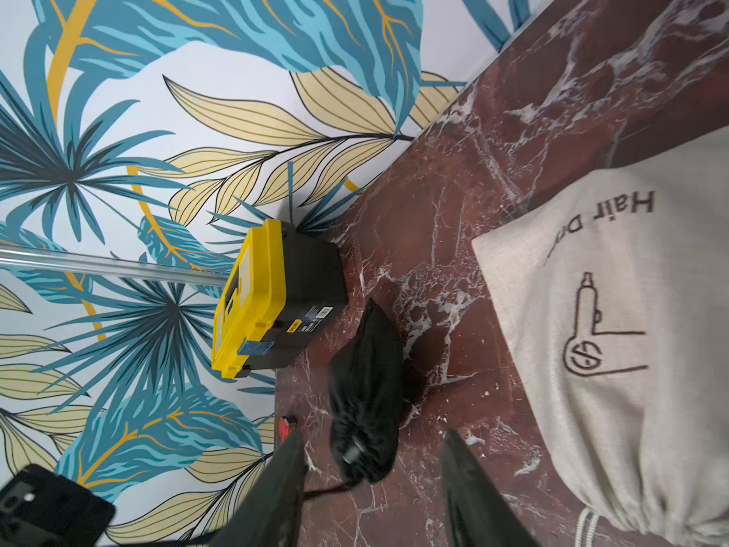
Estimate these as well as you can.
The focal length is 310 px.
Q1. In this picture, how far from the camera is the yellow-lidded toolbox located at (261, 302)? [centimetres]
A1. 50.3 cm

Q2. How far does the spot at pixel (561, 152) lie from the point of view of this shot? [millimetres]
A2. 296 mm

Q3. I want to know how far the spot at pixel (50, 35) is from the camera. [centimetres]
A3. 35.1 cm

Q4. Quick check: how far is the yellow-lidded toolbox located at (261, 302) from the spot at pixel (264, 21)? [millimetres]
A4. 353 mm

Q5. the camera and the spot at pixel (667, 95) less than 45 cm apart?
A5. yes

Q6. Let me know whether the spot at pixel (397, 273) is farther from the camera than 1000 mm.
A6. no

